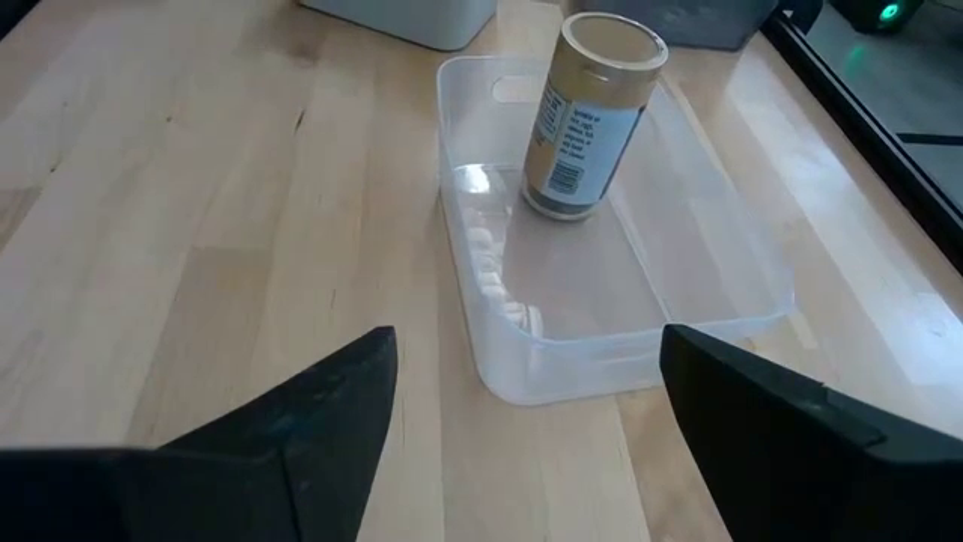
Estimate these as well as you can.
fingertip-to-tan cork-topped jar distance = 7.4 in
